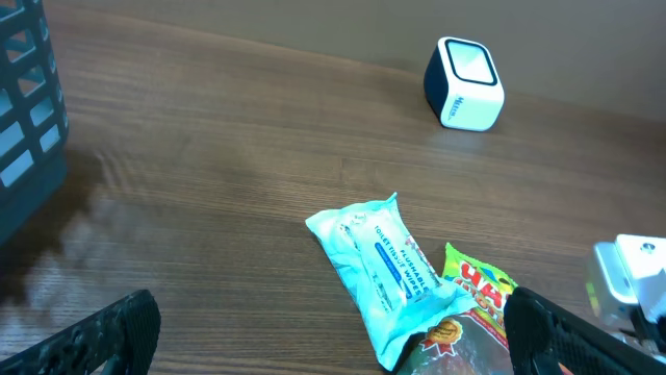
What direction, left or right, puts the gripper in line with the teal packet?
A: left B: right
B
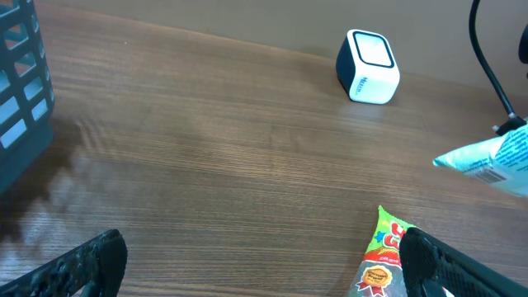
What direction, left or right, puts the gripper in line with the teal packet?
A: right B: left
A
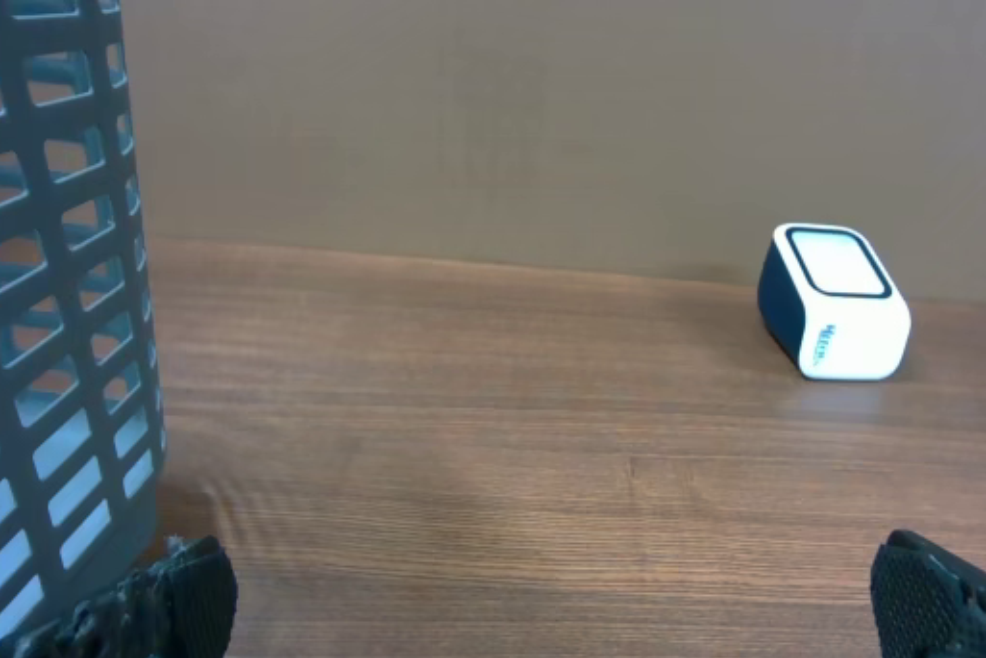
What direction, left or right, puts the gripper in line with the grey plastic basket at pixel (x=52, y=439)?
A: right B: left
B
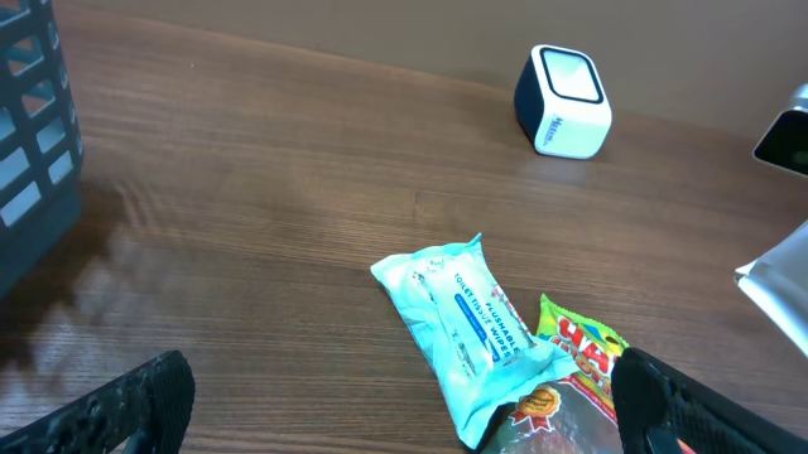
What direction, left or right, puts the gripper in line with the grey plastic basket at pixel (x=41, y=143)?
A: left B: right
A
